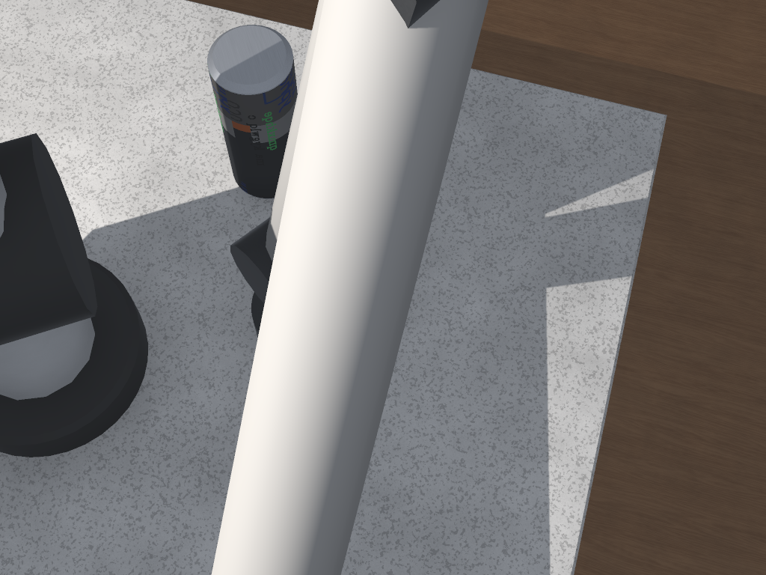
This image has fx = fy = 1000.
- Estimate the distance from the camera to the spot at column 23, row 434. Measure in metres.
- 0.613 m
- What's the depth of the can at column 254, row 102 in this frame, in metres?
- 0.615 m
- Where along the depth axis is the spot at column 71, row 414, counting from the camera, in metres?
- 0.619 m
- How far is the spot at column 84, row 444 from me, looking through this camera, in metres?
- 0.641 m
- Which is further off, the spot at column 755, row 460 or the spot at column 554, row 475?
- The spot at column 755, row 460
